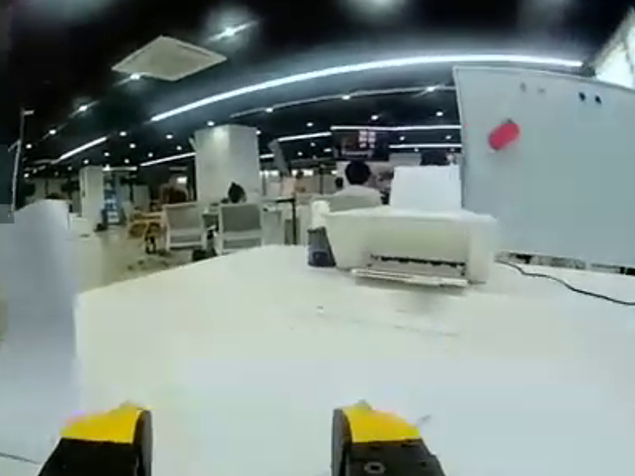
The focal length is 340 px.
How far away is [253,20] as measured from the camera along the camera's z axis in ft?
9.29

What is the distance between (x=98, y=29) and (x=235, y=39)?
1.45m

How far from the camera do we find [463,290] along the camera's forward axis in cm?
67.9

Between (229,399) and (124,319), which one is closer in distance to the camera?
(229,399)

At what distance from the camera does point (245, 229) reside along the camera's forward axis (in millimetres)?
3271

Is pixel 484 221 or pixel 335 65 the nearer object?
pixel 484 221

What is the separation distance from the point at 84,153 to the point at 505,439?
18.798ft

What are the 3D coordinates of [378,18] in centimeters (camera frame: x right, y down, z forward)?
(76.7, -227.0, 297.6)

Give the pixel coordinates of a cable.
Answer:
(624, 303)

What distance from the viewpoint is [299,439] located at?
246mm

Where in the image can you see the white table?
[417,369]

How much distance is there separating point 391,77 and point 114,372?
5.23 metres

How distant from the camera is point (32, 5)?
1.52 metres

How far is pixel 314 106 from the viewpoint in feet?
18.77

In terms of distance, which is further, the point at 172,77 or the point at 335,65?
the point at 335,65

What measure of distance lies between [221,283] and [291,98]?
515.6cm

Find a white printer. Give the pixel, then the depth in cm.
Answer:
(410,243), 78.4 cm

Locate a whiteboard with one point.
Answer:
[555, 166]

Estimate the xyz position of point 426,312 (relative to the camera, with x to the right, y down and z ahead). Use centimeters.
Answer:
(19.4, 12.4, 55.7)

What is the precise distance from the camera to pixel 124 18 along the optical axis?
89.08 inches

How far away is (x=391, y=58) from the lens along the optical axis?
372.2cm
